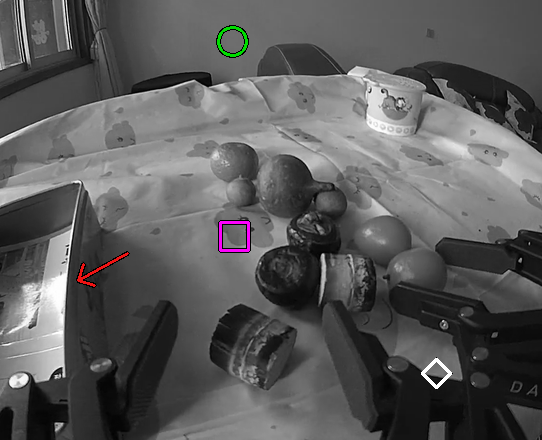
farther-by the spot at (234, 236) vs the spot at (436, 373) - 9.3 centimeters
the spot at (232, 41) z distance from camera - 210.9 centimeters
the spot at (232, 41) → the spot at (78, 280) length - 248.9 centimeters
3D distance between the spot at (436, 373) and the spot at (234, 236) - 16.4 centimeters
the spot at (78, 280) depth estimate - 12.7 centimeters
